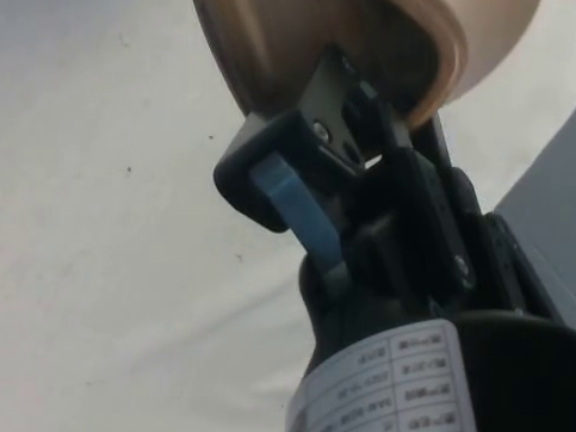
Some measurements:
[INFO] the spot at (214, 117)/the spot at (5, 140) farther from lens: the spot at (214, 117)
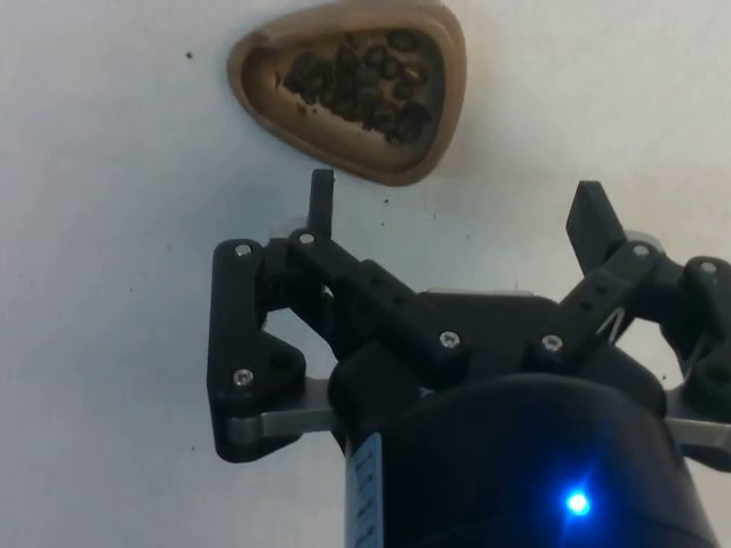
[INFO] the spot at (170, 468)/the cup at (353, 89) farther from lens: the spot at (170, 468)
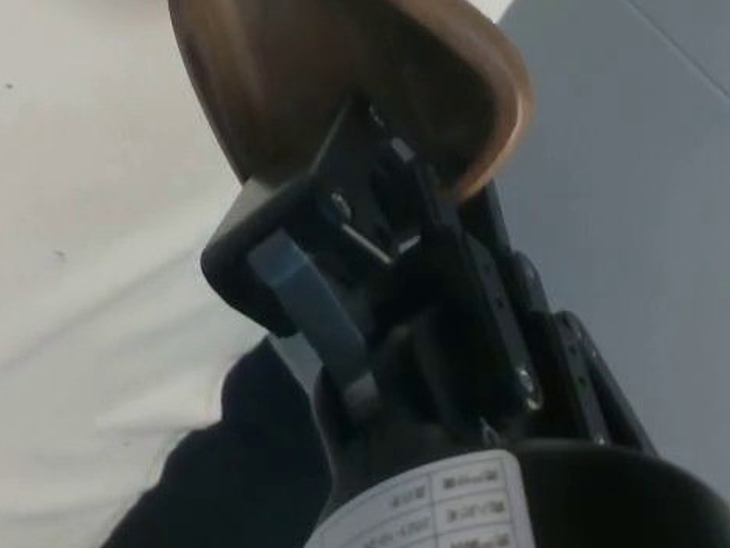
[INFO] the spot at (42, 377)/the spot at (627, 270) farther from lens: the spot at (627, 270)
